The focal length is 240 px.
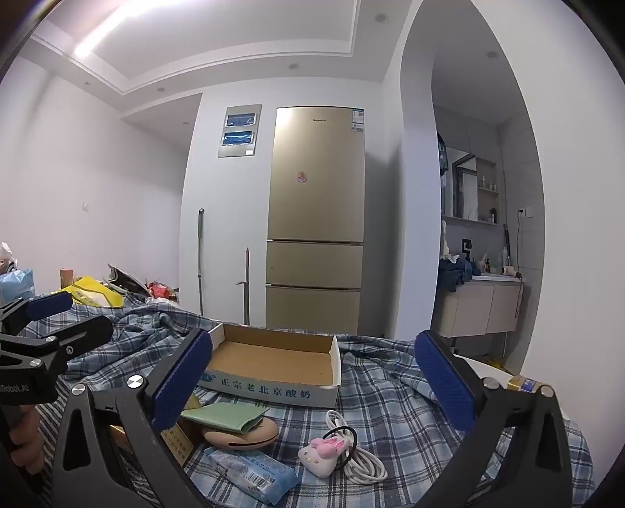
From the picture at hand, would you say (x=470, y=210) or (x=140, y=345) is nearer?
(x=140, y=345)

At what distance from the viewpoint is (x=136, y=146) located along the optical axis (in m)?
2.26

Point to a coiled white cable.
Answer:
(363,463)

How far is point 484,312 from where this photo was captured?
1.30 metres

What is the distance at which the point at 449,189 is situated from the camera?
165.9cm

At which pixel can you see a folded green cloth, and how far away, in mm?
(224, 415), 209 mm

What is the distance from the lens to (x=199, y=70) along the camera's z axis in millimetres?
1475

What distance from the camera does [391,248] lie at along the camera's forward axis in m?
1.58

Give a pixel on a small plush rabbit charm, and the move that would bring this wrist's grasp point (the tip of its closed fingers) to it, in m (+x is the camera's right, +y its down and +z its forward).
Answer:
(323,455), offset (0.010, 0.144, 0.039)

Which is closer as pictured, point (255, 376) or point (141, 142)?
point (255, 376)

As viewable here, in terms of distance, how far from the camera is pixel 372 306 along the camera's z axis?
175.2cm

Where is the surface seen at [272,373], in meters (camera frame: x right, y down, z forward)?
(-0.065, 0.188, 0.367)

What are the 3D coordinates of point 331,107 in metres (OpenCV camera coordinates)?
(0.117, -0.917, 1.221)

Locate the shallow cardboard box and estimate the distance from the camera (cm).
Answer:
(273, 367), 38.6 cm

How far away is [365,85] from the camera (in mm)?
1684

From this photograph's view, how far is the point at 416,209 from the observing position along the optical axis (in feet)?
4.29

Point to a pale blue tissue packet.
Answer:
[250, 475]

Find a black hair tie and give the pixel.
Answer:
(345, 446)

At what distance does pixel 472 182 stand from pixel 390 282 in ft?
3.85

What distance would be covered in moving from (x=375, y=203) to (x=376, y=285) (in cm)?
61.6

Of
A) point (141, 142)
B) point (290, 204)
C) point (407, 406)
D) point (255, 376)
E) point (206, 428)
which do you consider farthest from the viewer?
point (141, 142)

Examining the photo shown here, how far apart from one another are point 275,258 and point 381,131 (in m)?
1.37

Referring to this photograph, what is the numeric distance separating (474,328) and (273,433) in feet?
5.40
